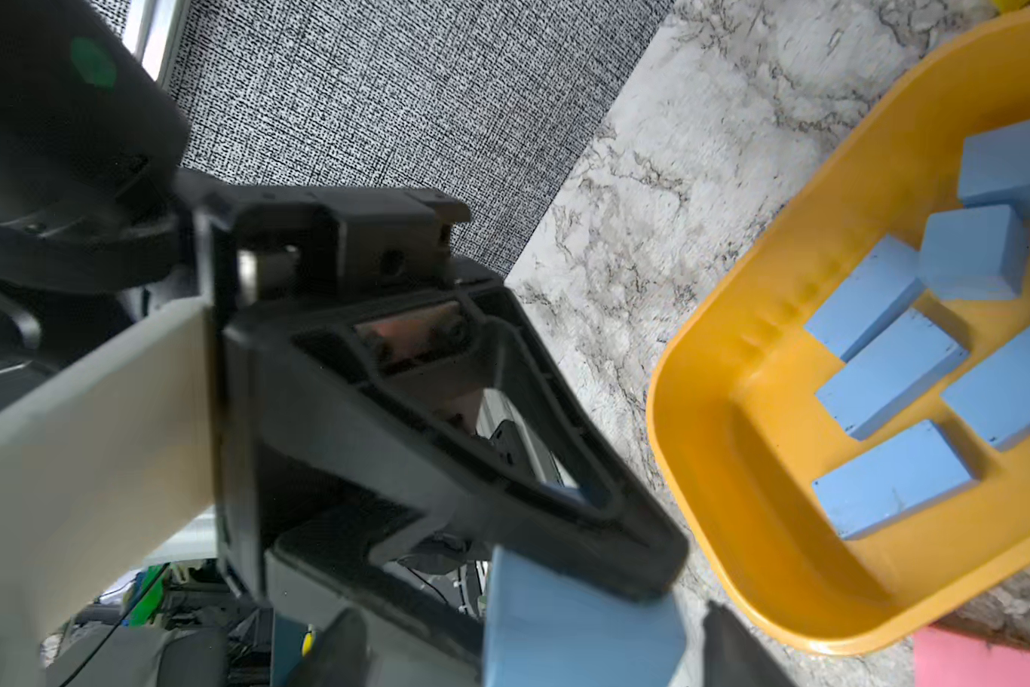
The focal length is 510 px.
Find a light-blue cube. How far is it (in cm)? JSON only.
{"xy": [573, 658], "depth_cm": 8.7}
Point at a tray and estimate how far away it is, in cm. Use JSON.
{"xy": [715, 478], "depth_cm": 29.0}
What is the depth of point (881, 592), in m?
0.241
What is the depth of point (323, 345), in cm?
9.9
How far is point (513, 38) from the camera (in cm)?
55.8
